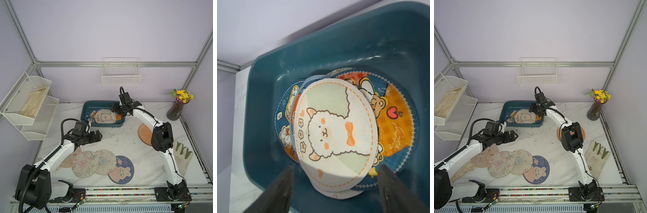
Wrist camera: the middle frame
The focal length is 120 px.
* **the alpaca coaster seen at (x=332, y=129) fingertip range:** 4 inches
